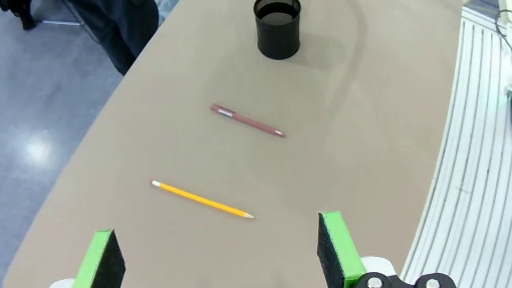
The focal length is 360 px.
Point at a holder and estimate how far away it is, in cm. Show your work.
Pixel: (277, 24)
Edge pixels: (256, 25), (299, 25)
Apparent size = 299 − 256 = 43 px
Real size ≈ 7.6 cm
Depth = focal length × real size / apparent size = 360 × 7.6 / 43 = 63.6 cm
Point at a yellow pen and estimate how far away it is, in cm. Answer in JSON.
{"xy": [203, 200], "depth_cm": 58.1}
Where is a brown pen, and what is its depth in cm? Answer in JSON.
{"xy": [247, 121], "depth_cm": 62.7}
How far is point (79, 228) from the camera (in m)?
0.598
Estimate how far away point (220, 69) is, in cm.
68.6
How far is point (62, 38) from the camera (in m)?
2.169
